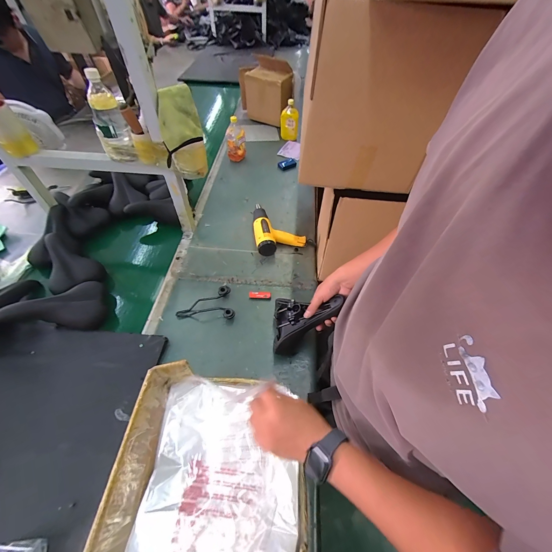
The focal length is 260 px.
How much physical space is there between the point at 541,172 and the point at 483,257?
5.8cm

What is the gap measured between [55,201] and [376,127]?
48.59 inches

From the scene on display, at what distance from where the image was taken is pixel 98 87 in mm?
710

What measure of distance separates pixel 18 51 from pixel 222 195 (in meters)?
1.80

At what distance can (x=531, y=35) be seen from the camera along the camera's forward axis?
209 mm

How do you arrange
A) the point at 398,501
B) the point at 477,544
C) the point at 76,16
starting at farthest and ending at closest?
the point at 76,16, the point at 398,501, the point at 477,544

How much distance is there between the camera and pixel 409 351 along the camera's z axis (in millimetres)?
246

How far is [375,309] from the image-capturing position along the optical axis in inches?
12.67

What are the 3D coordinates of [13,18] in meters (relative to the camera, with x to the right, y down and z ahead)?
(-1.641, -1.612, 1.622)

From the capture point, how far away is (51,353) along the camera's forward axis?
748 mm

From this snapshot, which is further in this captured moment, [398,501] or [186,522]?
[186,522]

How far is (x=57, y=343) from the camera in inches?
30.24

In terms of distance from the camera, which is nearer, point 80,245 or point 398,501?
point 398,501

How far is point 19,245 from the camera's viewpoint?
41.93 inches

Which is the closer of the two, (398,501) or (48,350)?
(398,501)

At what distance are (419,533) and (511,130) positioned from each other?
0.40 m

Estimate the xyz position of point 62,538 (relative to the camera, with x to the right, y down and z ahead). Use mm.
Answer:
(-421, 519, 512)

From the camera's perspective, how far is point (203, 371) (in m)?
0.74

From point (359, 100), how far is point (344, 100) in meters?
0.04

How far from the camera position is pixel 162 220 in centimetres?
114.1

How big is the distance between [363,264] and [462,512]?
0.43 metres

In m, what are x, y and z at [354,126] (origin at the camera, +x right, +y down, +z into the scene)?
(0.181, -0.342, 0.595)

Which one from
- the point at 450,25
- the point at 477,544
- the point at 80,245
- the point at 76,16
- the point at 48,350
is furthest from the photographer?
the point at 76,16
